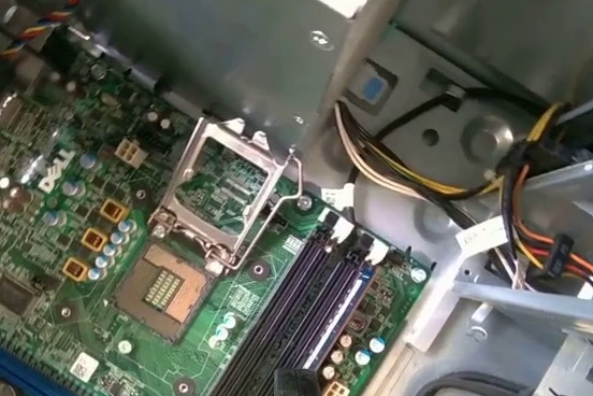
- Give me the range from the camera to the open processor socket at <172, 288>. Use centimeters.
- About 22.9 centimeters
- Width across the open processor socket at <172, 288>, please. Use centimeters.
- About 4.0 centimeters
